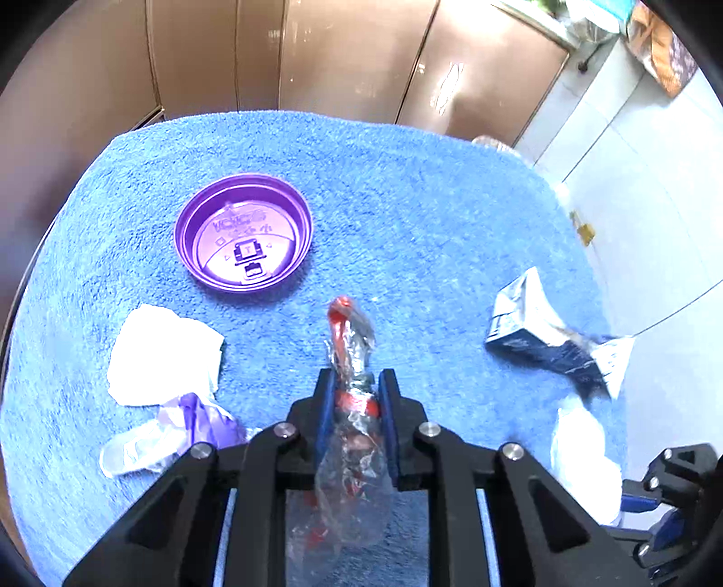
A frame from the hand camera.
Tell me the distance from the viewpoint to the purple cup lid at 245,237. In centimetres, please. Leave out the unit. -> 16.1
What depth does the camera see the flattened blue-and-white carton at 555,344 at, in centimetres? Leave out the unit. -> 13.8
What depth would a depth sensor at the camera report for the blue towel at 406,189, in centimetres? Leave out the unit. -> 21.5
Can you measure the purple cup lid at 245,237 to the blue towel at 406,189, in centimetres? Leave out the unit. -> 13.4
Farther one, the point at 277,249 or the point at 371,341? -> point at 277,249
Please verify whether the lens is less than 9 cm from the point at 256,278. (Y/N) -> N
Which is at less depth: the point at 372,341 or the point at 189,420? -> point at 189,420
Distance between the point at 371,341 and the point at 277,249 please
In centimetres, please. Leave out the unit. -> 8.2
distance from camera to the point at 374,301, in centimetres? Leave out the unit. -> 16.7
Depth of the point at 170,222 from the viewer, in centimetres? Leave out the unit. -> 16.1
